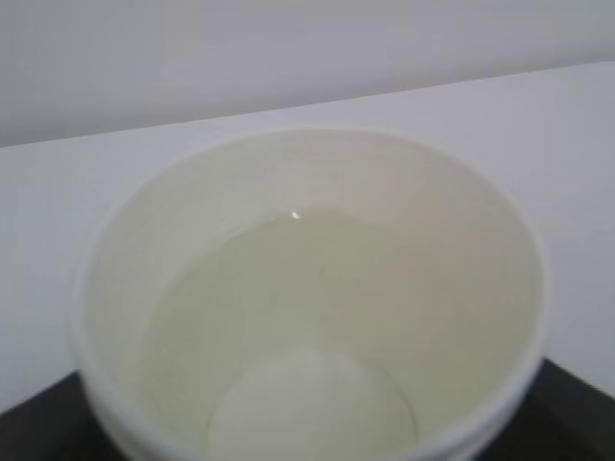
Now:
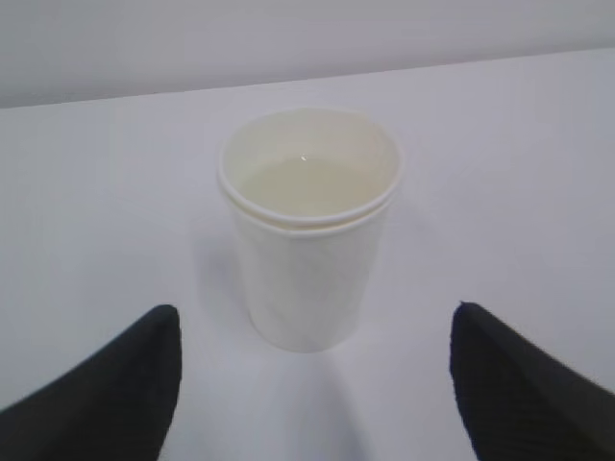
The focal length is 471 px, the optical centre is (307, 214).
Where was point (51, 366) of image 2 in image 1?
out of view
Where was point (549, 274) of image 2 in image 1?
out of view
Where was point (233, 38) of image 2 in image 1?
[200, 57]
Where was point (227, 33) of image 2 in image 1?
[191, 50]
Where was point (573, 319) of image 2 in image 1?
out of view
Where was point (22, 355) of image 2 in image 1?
out of view
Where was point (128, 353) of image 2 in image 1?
on the gripper
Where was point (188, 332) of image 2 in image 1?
out of view
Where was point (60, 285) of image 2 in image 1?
out of view
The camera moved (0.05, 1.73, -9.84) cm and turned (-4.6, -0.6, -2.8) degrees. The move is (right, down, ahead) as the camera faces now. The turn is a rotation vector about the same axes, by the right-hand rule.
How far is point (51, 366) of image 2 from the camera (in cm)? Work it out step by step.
Same point in image 1: out of view, so can't triangulate
Depth by eye ≈ 19.2 cm
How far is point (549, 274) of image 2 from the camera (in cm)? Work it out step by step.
Same point in image 1: out of view, so can't triangulate
Depth by eye ≈ 23.9 cm
